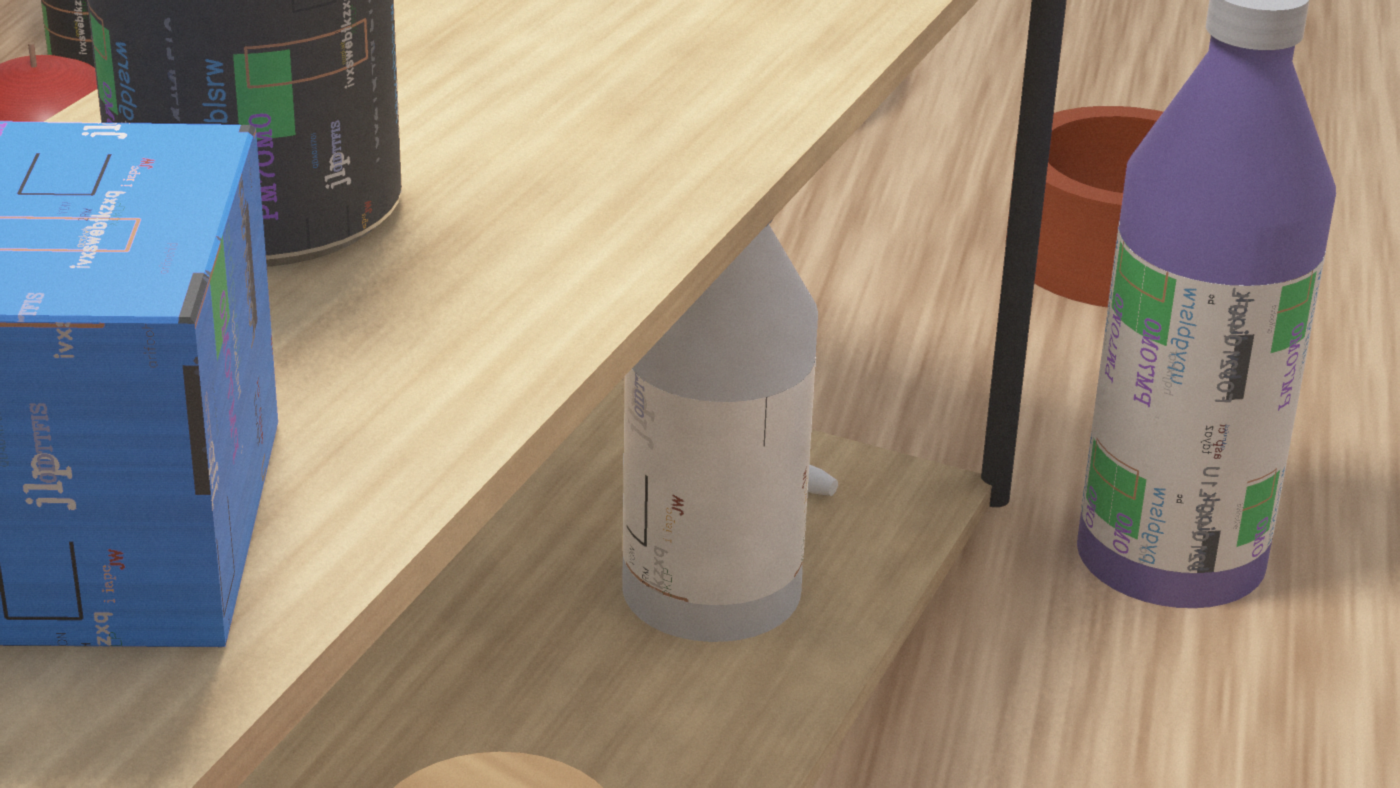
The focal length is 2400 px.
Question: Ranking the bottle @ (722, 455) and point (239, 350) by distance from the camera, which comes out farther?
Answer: The bottle @ (722, 455)

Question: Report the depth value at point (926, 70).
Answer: About 120.3 cm

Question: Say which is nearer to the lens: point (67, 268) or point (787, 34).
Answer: Point (67, 268)

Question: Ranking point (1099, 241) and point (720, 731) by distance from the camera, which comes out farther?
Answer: Point (1099, 241)

